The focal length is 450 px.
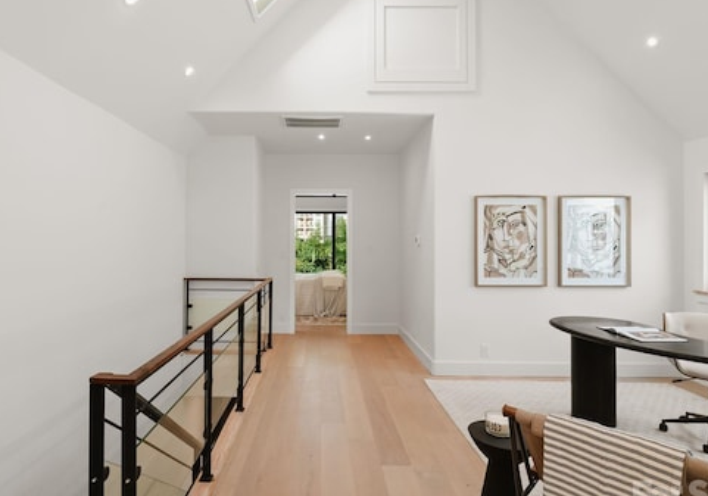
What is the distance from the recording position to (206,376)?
2.58 metres

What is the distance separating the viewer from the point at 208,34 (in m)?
3.73

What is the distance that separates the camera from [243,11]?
3.89m

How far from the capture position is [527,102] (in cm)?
489

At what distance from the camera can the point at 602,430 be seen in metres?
1.42

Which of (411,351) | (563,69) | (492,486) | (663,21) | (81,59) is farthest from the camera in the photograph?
(411,351)

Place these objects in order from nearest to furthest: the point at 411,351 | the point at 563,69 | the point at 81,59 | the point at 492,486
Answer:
the point at 492,486 → the point at 81,59 → the point at 563,69 → the point at 411,351

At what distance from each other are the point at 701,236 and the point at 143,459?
540 cm

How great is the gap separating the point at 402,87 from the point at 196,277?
3.21m

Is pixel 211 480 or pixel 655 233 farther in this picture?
pixel 655 233

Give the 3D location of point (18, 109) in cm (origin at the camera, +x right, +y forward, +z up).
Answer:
(-188, 235, 78)

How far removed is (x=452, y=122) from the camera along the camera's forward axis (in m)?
4.83

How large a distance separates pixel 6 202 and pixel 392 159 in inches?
206

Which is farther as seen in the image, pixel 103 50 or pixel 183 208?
pixel 183 208

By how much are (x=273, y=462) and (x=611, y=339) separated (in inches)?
92.4

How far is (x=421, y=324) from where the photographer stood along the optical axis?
5412mm

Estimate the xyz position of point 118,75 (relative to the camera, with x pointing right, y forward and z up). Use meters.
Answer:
(-1.75, 3.17, 1.28)

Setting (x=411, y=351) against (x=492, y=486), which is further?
(x=411, y=351)

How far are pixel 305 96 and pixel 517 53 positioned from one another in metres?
2.27

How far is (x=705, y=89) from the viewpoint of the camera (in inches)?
169

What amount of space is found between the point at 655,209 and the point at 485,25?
264cm

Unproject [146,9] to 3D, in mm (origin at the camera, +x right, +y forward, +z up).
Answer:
(-1411, 2902, 1618)

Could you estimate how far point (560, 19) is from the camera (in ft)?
15.9
